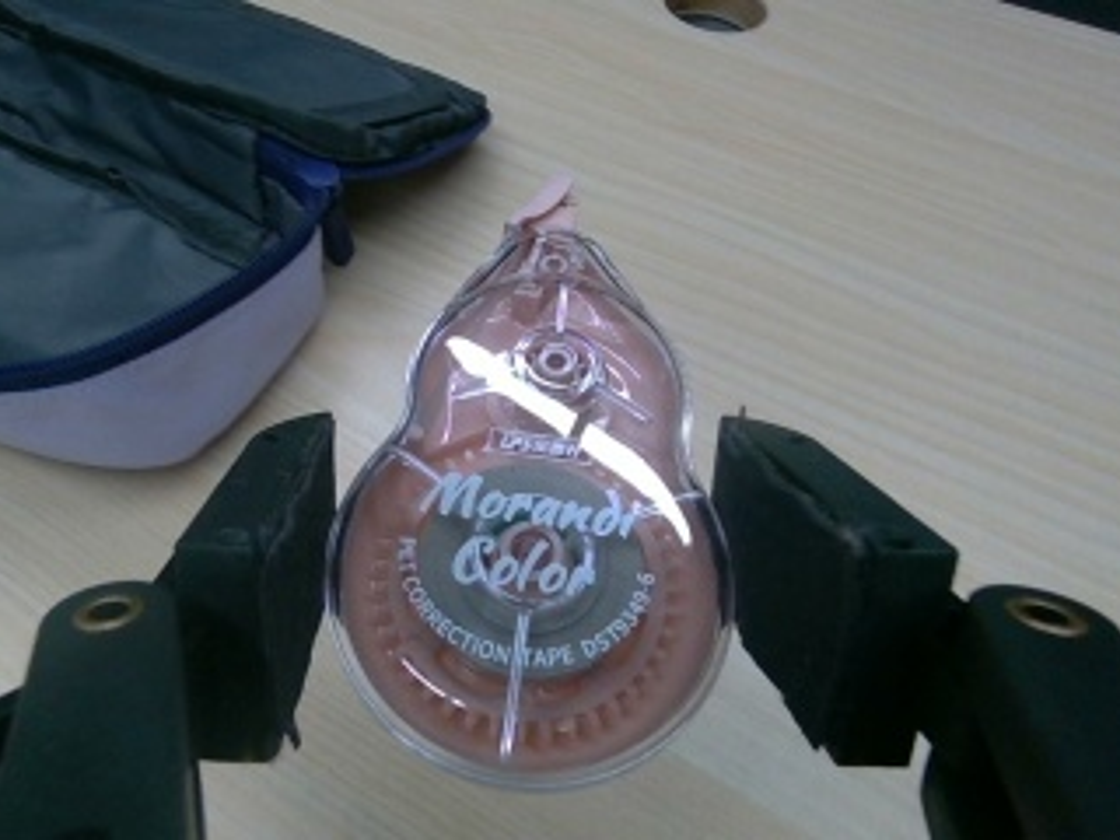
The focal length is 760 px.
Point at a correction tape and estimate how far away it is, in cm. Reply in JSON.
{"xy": [533, 600], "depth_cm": 7.8}
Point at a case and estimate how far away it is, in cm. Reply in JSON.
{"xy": [29, 183], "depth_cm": 26.3}
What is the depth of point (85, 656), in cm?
6.1
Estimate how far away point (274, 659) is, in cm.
7.3
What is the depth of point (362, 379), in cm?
23.4
